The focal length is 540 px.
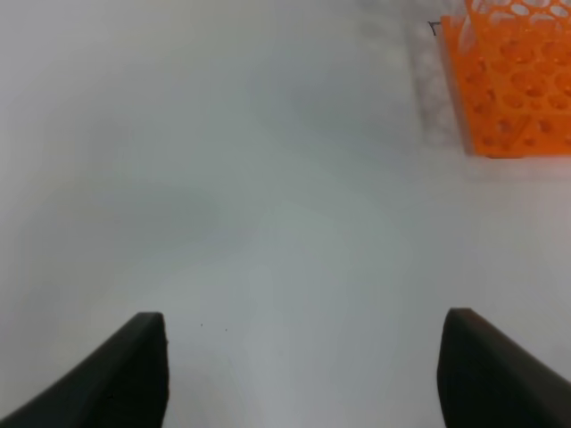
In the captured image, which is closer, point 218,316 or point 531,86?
point 218,316

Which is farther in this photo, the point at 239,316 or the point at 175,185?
the point at 175,185

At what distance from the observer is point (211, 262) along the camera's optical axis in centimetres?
38.3

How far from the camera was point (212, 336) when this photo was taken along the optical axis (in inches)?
13.91

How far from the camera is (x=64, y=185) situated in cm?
41.2

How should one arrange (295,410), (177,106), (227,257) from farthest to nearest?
(177,106) > (227,257) > (295,410)

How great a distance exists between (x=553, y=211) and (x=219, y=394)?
0.951 ft

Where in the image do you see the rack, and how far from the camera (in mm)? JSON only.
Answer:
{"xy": [518, 80], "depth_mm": 437}

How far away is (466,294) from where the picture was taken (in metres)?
0.384

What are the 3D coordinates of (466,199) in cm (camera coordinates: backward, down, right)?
(-43.1, -0.9, 14.4)

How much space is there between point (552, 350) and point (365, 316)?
4.97 inches

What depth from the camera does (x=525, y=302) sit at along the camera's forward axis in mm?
384

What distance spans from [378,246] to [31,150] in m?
0.279

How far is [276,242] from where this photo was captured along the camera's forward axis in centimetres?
39.7

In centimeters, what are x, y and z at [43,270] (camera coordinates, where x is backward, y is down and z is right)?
(-37.2, 4.0, -16.4)

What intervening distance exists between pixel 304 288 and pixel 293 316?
0.072 ft

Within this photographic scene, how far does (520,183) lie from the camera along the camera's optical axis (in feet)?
1.452

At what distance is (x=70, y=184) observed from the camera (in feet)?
1.353
